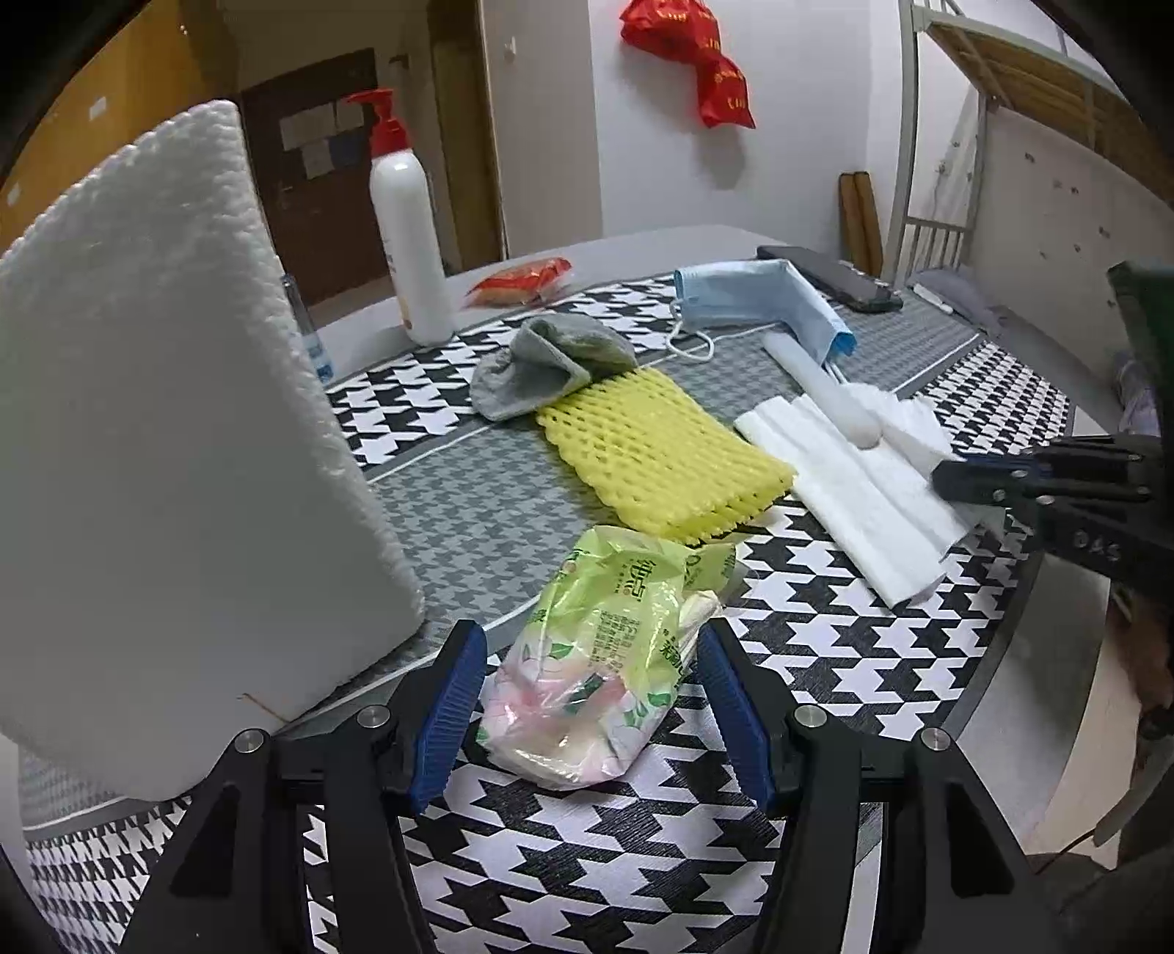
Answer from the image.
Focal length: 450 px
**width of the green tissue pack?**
4.1cm

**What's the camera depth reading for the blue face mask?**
27.5cm

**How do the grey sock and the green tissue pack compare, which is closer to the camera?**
The green tissue pack

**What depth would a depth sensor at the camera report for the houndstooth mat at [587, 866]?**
9.3cm

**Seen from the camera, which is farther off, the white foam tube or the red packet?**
The red packet

